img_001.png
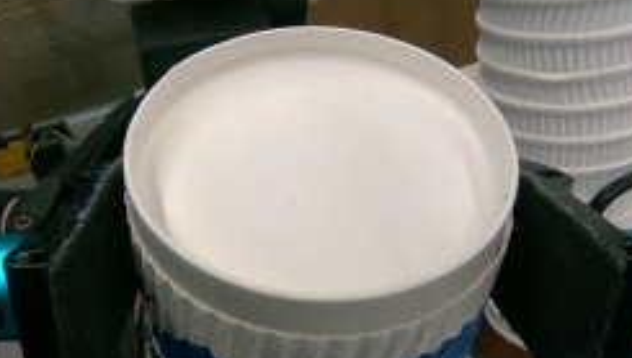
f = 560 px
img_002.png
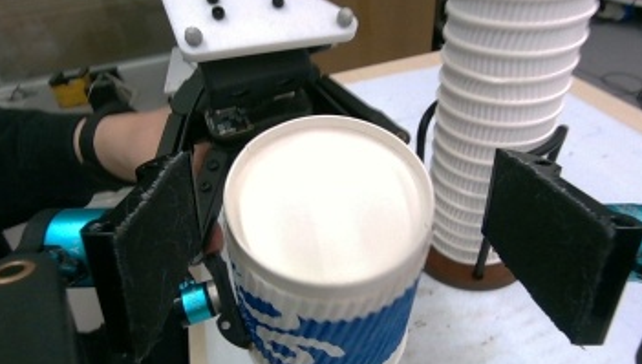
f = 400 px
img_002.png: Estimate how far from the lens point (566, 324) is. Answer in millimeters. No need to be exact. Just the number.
81
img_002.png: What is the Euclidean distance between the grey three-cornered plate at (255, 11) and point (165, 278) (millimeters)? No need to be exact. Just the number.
94
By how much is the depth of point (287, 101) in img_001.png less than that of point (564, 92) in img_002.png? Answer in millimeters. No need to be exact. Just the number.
142
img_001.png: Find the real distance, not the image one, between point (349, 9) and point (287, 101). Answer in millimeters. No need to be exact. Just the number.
1923
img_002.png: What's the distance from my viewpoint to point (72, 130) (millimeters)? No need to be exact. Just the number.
266
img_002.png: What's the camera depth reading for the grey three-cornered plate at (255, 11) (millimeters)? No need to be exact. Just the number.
134
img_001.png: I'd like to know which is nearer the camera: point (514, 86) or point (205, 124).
point (205, 124)
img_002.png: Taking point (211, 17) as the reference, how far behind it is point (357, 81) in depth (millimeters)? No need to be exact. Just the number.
510
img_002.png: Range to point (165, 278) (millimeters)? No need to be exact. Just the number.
81
